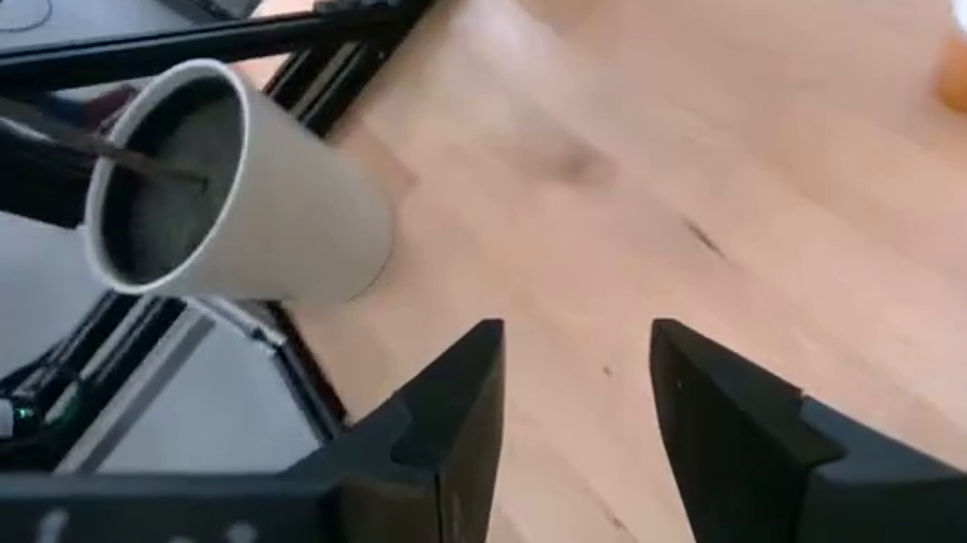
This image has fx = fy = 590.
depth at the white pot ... 330 mm
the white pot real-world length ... 183 mm
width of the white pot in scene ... 124 mm
